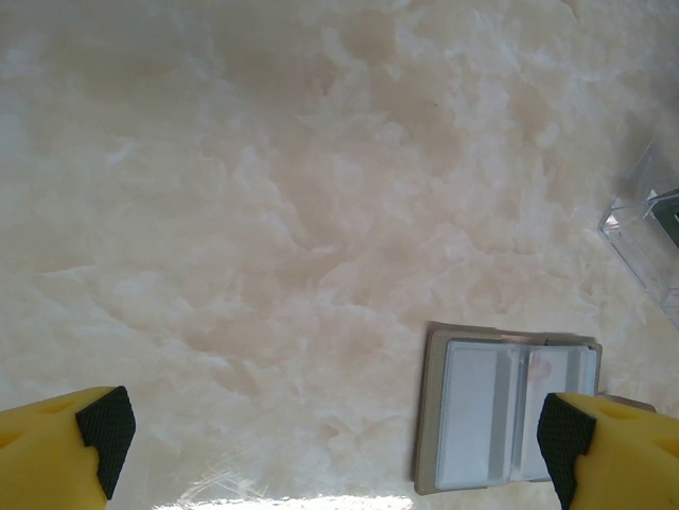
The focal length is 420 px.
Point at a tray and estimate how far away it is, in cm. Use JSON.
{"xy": [647, 234], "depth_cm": 34.7}
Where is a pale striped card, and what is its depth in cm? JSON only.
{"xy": [472, 409], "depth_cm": 27.4}
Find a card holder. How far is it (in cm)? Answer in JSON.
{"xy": [430, 414], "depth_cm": 26.5}
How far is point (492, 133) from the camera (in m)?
0.290
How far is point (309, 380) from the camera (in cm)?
24.3
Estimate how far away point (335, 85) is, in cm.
24.9
